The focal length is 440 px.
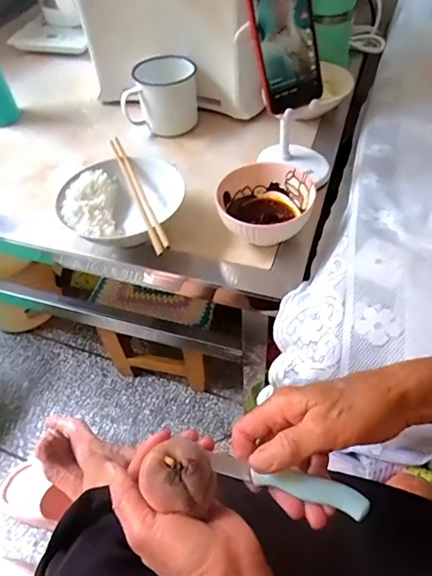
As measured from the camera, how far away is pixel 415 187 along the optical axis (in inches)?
22.64

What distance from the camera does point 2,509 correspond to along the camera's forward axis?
85.3cm

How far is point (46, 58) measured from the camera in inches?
35.64

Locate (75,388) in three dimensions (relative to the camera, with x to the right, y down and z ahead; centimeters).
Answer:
(-32.2, 23.0, 101.3)

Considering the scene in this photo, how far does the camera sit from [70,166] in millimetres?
672

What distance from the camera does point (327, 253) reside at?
643 mm

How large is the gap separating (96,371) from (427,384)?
85.3 centimetres

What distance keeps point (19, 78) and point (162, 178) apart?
56.3 cm

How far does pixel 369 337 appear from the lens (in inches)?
16.67

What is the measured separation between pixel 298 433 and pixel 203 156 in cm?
47.8

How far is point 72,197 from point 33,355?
0.661 meters

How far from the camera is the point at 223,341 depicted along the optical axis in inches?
28.10

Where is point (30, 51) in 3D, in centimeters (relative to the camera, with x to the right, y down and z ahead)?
(-38.6, -49.0, 91.7)

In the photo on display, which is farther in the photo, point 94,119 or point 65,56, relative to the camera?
point 65,56

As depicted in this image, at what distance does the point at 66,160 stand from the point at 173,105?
187 mm

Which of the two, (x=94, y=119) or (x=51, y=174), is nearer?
(x=51, y=174)

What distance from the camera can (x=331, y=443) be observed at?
0.299 metres

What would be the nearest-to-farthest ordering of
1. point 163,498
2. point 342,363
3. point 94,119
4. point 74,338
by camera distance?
point 163,498
point 342,363
point 94,119
point 74,338

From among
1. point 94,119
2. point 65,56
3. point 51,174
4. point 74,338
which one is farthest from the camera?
point 74,338

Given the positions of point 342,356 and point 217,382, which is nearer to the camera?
point 342,356

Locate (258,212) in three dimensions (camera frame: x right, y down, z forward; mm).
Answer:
(55, -98, 577)

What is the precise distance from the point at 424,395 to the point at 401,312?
135mm

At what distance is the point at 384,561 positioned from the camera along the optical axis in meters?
0.394
